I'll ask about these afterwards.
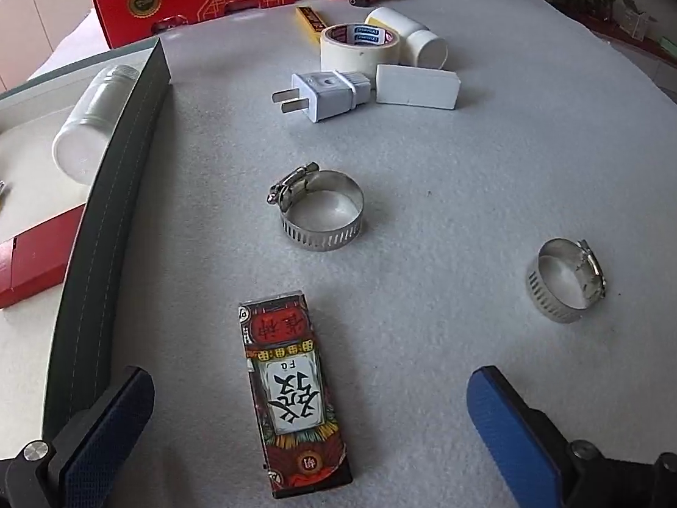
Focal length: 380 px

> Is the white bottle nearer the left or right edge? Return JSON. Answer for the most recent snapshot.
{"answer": "left"}
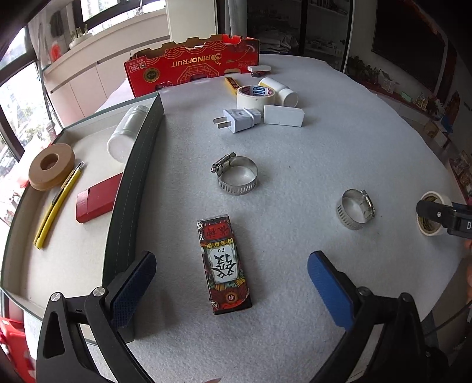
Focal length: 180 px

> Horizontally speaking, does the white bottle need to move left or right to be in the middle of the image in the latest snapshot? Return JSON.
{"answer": "right"}
